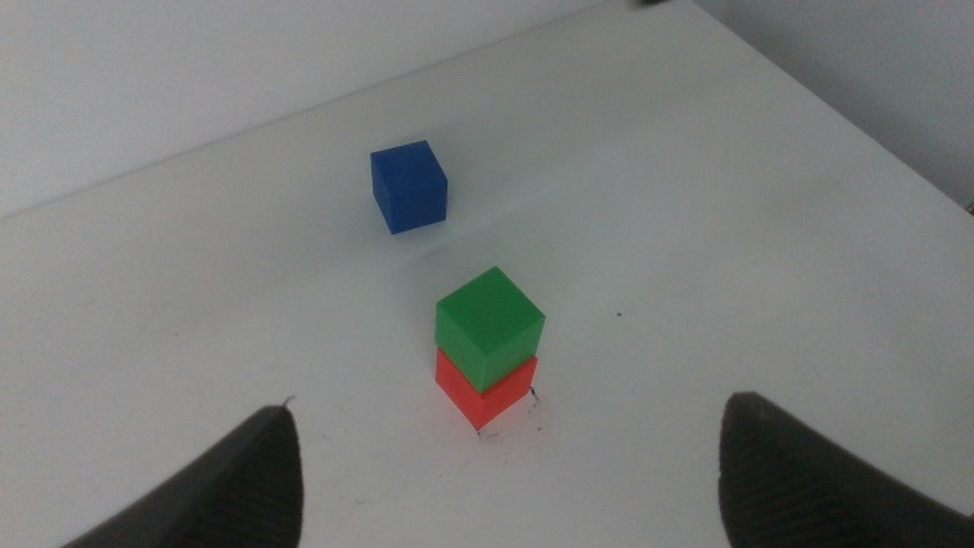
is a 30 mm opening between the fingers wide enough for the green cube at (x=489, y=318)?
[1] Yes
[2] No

[2] No

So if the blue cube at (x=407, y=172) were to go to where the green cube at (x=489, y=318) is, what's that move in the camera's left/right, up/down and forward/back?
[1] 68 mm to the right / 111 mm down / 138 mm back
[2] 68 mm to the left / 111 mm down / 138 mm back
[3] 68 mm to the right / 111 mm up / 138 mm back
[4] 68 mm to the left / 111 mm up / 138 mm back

[1] 68 mm to the right / 111 mm down / 138 mm back

